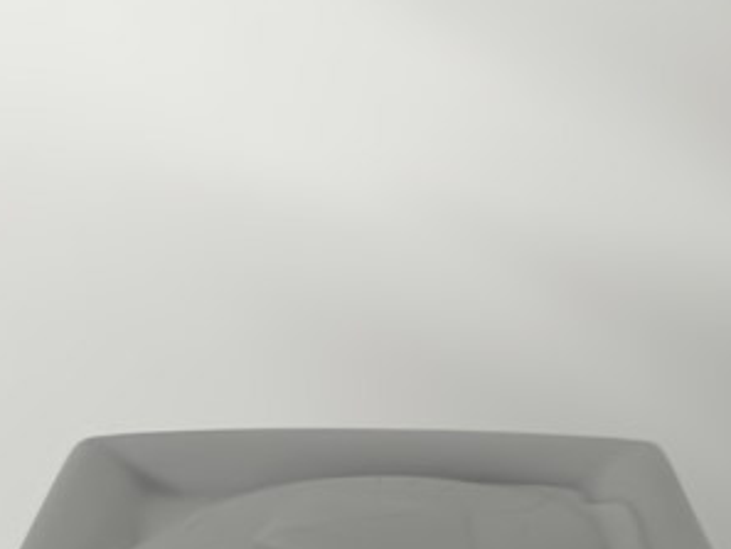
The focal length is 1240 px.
How far is the spot at pixel x=276, y=180 from me, looking through this camera? Answer in cm.
=> 26.9 centimeters
please estimate depth for the spot at pixel x=459, y=205
Answer in cm.
=> 27.0 centimeters
Find the depth of the spot at pixel x=156, y=326. Answer in cm.
=> 27.5 centimeters
What's the camera's distance to the spot at pixel x=121, y=72? Answer in cm.
=> 26.6 centimeters
Camera distance of the spot at pixel x=574, y=269? Answer in cm.
=> 27.2 centimeters
